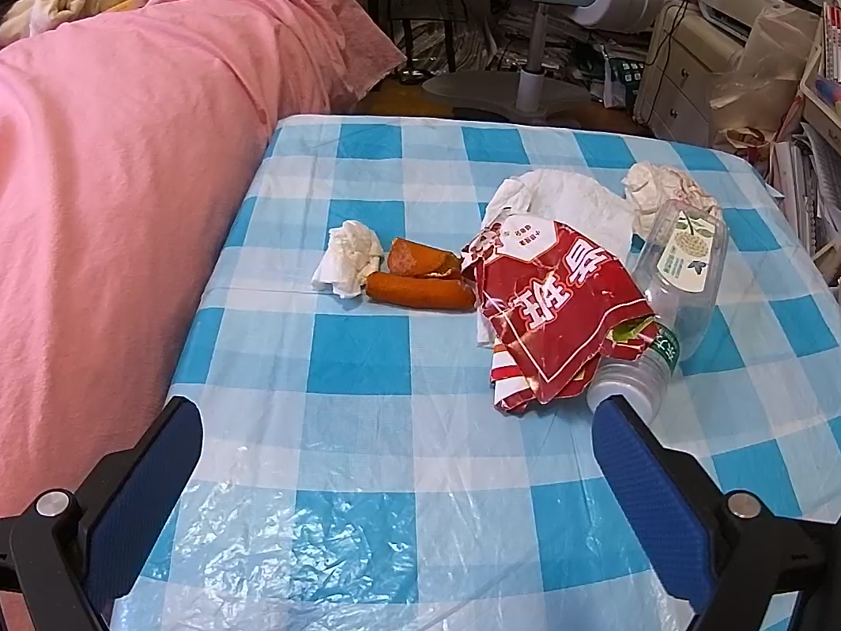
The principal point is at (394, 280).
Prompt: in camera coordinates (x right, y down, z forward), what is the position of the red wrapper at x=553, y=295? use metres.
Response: (0.088, 0.017, 0.260)

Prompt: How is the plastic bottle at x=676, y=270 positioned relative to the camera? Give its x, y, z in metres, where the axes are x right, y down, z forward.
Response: (0.159, 0.003, 0.242)

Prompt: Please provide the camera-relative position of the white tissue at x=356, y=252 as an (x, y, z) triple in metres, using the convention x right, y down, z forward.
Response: (-0.024, -0.008, 0.306)

